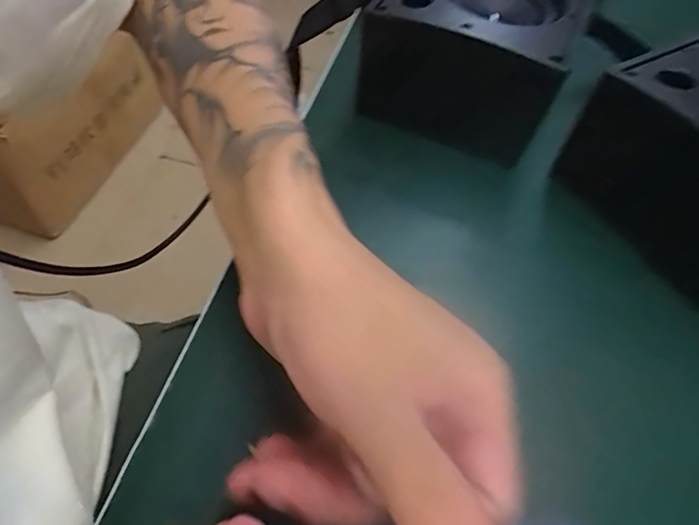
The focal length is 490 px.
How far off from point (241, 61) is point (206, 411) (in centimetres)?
20.5

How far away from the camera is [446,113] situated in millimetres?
313

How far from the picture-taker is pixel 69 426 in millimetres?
374

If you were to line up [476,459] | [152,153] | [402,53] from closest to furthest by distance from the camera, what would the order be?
1. [476,459]
2. [402,53]
3. [152,153]

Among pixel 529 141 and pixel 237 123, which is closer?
pixel 237 123

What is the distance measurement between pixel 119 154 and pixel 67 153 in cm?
11.2

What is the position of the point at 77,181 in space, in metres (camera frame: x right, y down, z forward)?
(-0.610, -0.180, 1.027)

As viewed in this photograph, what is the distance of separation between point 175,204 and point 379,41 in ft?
3.411

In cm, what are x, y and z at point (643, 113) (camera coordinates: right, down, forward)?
(14.7, -7.6, 25.7)

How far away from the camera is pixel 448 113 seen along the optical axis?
0.312m

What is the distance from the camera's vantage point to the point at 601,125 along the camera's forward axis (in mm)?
279

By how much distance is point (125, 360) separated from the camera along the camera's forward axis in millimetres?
429

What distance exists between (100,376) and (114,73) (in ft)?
3.376

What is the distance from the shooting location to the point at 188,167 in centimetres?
122.9

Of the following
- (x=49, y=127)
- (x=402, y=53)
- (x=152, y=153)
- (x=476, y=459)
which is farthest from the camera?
(x=152, y=153)

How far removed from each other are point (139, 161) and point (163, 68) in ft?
3.588

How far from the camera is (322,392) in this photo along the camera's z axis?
15.5 cm

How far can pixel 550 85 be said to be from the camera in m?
0.267

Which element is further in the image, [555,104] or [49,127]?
[49,127]

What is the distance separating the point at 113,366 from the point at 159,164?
3.125 feet

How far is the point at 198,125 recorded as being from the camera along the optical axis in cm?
24.5

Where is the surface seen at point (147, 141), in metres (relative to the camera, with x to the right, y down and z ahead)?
(-0.540, -0.324, 1.238)

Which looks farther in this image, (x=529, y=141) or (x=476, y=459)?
(x=529, y=141)
